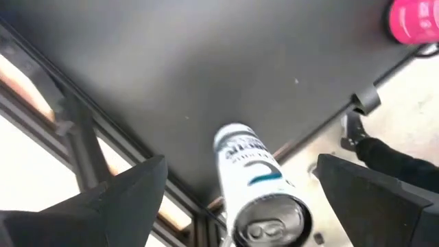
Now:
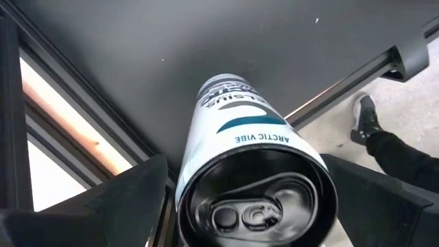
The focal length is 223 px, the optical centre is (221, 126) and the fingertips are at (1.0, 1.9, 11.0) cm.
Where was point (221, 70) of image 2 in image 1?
[230, 118]
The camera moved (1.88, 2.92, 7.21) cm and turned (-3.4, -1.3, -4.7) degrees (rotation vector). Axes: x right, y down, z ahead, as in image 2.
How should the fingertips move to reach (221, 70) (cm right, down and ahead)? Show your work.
In image 1: (230, 118)
Lens distortion: small
Without the rotation = (230, 118) rotated by (3.4, 1.3, 4.7) degrees = (236, 106)
Disparity in y = 106 − 70 = 36 px
Pixels from centre = 106 − 126 = -20 px
Depth = (focal length × move down − pixels from centre × move ahead) ÷ disparity = (223 × 2.92 − (-20) × 7.21) ÷ 36 = (651.16 − (-144.2)) ÷ 36 = 795.36 ÷ 36 = 22.1 cm
Right of the camera = (x − centre x) × depth ÷ focal length = (221 − 221) × 22.1 ÷ 223 = 0.0 cm
Down from the camera = (y − centre y) × depth ÷ focal length = (70 − 126) × 22.1 ÷ 223 = -5.5 cm
From the fingertips = (right, down, depth) − fingertips = (0.0, -5.5, 22.1) − (1.0, 1.9, 11.0) = (-1.0, -7.4, 11.1) cm
Would the fingertips close on that exact spot? no
